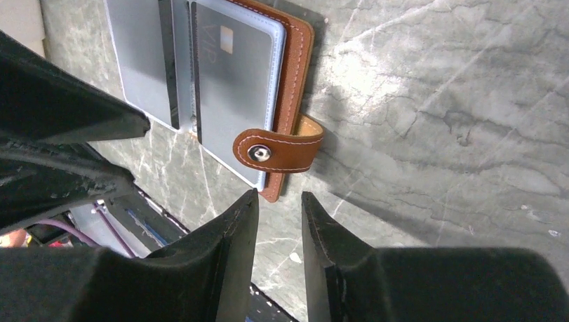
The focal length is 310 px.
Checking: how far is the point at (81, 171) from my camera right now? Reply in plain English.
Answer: Estimated at 12.7 centimetres.
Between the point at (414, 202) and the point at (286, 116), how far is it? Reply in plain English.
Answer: It comes to 6.7 centimetres.
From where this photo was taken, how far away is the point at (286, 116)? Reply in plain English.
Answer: Looks like 14.1 centimetres.
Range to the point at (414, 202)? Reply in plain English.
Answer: The camera is 12.7 centimetres from the point at (414, 202).
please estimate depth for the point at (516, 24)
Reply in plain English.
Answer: Maybe 8.1 centimetres.
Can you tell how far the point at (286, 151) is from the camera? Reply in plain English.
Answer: About 12.9 centimetres from the camera.
